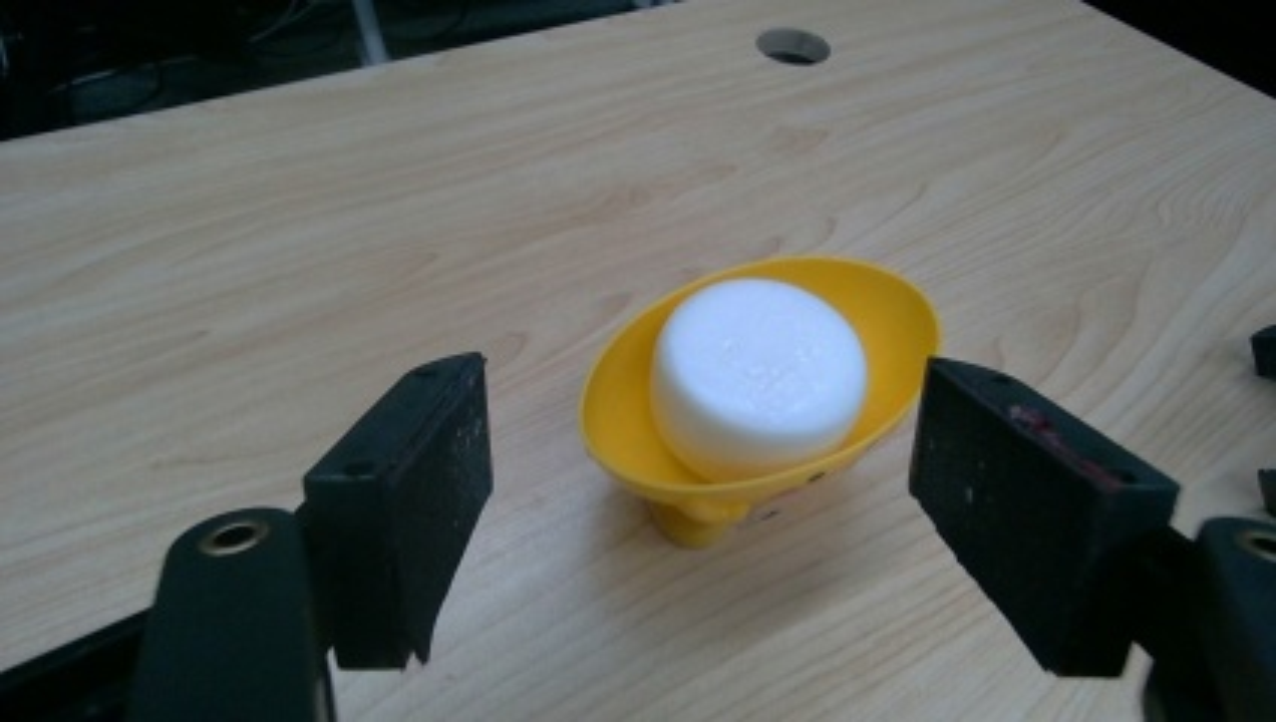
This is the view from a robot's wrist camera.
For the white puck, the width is 6 cm.
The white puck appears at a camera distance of 19 cm.
